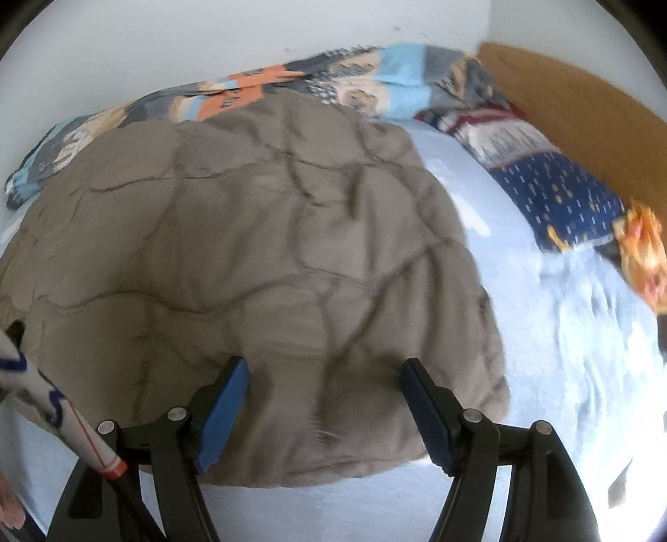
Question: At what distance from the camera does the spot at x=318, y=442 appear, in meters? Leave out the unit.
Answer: 0.108

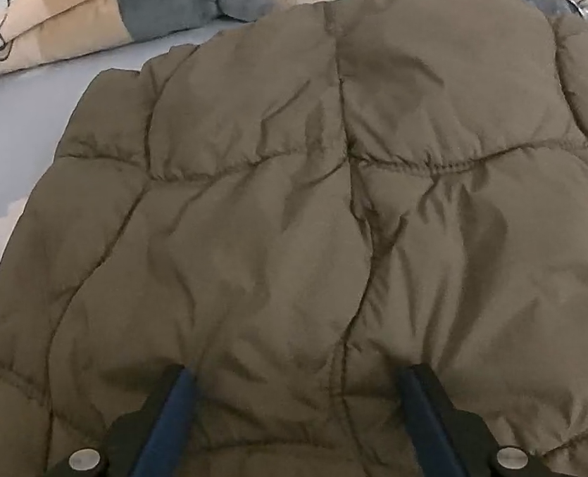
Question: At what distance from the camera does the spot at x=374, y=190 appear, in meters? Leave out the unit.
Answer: 0.126

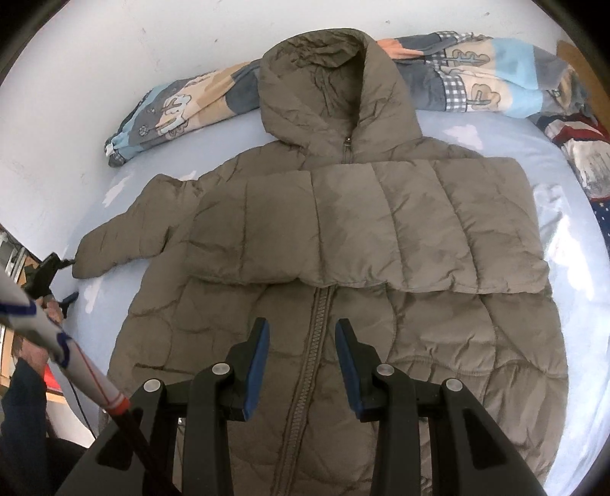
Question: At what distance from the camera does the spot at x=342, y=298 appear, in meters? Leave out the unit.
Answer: 0.194

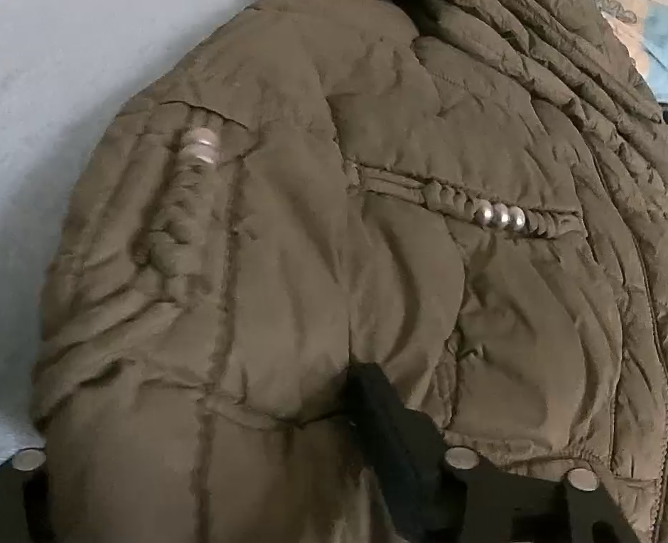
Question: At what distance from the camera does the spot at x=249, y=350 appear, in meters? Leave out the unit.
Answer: 0.099

